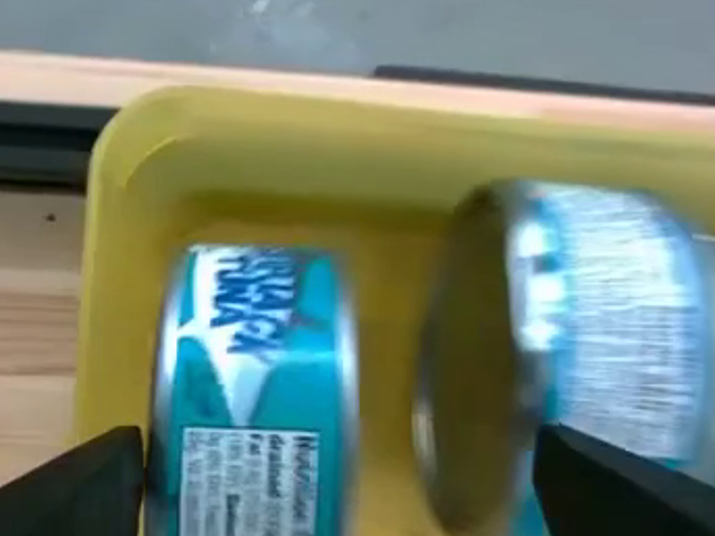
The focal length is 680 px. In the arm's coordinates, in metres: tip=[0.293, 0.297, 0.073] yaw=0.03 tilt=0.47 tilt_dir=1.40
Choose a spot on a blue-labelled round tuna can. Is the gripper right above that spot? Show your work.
Blue-labelled round tuna can: at (244, 447)
Spot straight below the gripper: (343, 450)
Gap right in the image: about -0.016 m
Gap up in the image: about 0.000 m
Image right, in the arm's axes = (cos(yaw), sin(yaw)) = (cos(0.03), sin(0.03)) = (1.000, 0.030)
Image up, in the arm's axes = (-sin(yaw), cos(yaw)) = (-0.030, 1.000)
Move = gap right * image right + gap up * image up = -0.016 * (1.000, 0.030) + 0.000 * (-0.030, 1.000) = (-0.016, 0.000) m
Target = tip + move = (0.293, 0.297) + (-0.016, 0.000) = (0.277, 0.297) m
Distance to move = sqrt((-0.016)^2 + 0.000^2) = 0.016 m
Lined up (within 0.02 m)? 0.016 < 0.02, so yes
